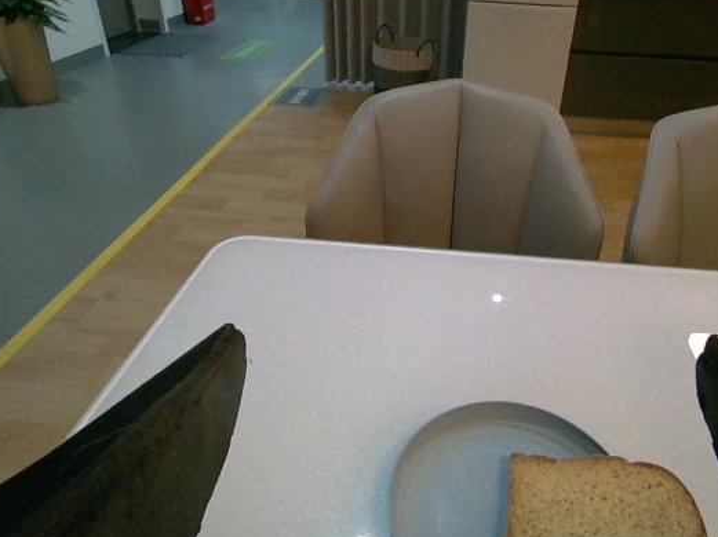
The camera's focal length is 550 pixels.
**Question:** If the image were rotated 180 degrees, which side would the bread seen at x=594, y=506 be on, left or right?
**Answer:** Left.

**Question:** If the bread seen at x=594, y=506 were slid sideways to the nearer side edge of the photo, which edge would it reach, left or right?
**Answer:** Right.

